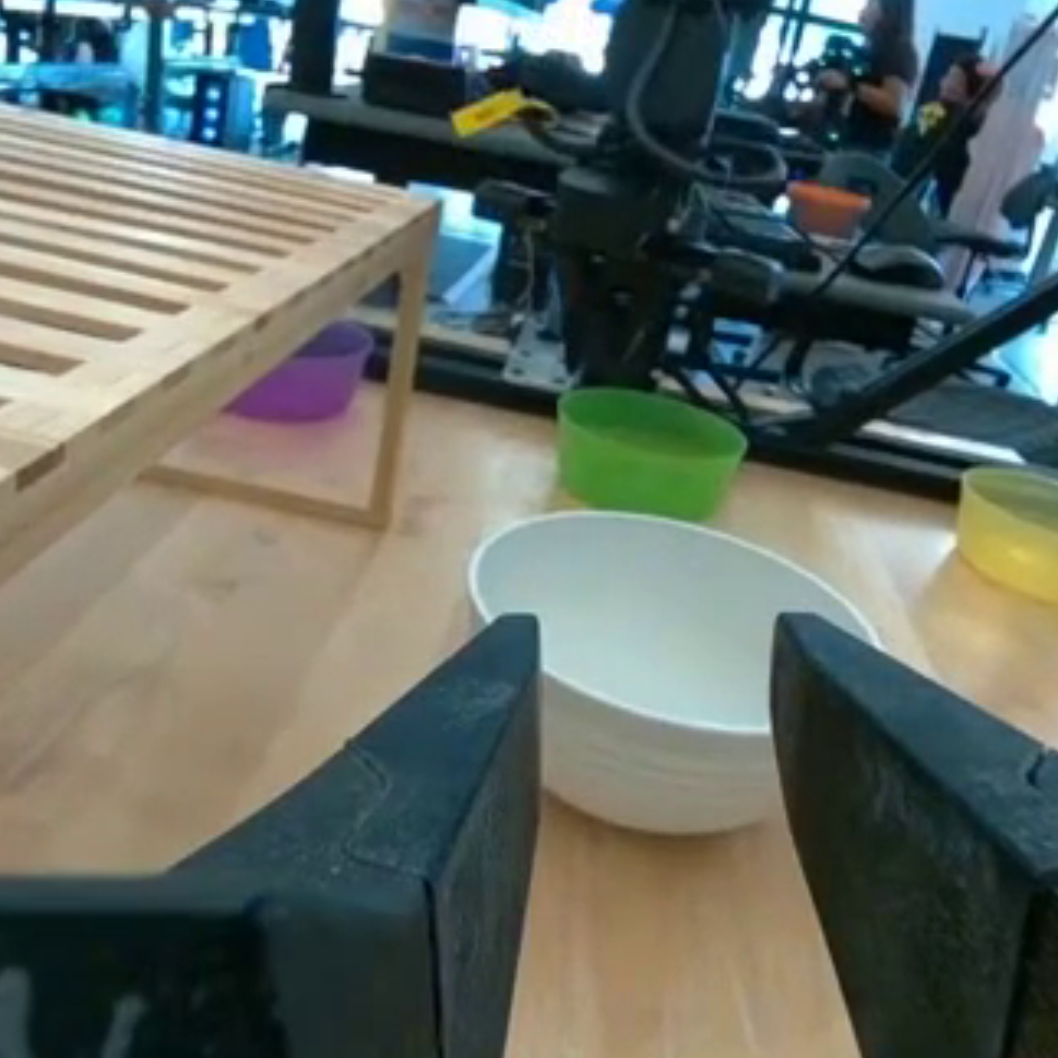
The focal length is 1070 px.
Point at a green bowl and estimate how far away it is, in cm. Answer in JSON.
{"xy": [646, 453], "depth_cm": 65.7}
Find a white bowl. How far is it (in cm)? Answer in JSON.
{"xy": [656, 597], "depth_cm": 42.9}
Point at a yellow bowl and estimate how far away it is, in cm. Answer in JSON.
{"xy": [1049, 535], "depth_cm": 62.5}
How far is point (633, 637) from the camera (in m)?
0.421
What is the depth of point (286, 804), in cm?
6.7
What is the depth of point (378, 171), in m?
1.126
